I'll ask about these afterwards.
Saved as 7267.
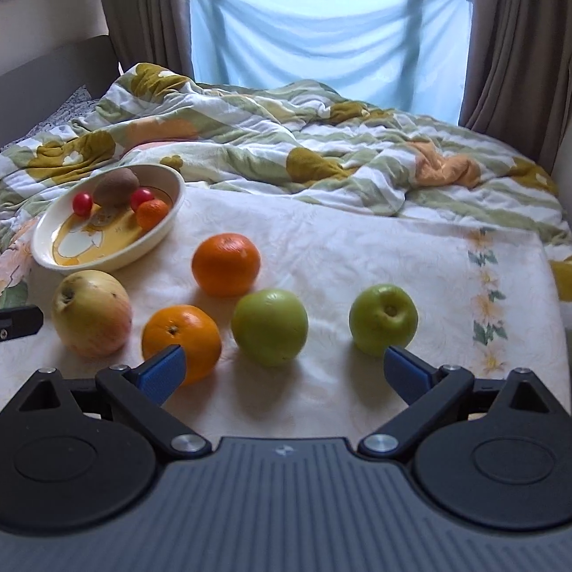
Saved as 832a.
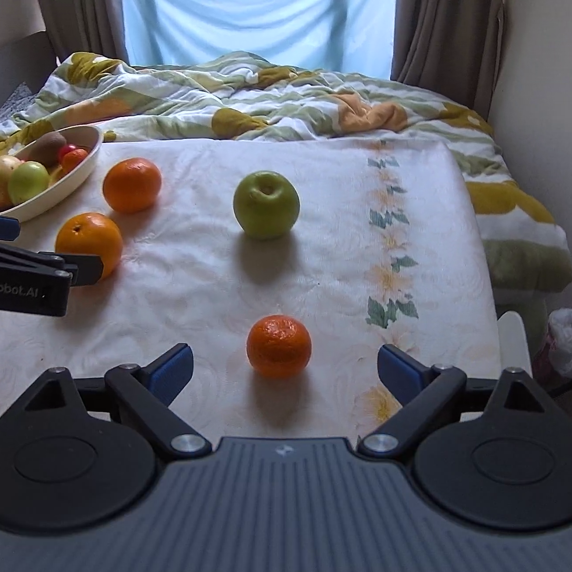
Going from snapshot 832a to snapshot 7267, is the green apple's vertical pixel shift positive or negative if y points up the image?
Negative
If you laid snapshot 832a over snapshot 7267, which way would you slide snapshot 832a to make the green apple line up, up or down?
Down
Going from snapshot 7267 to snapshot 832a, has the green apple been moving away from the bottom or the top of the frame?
The bottom
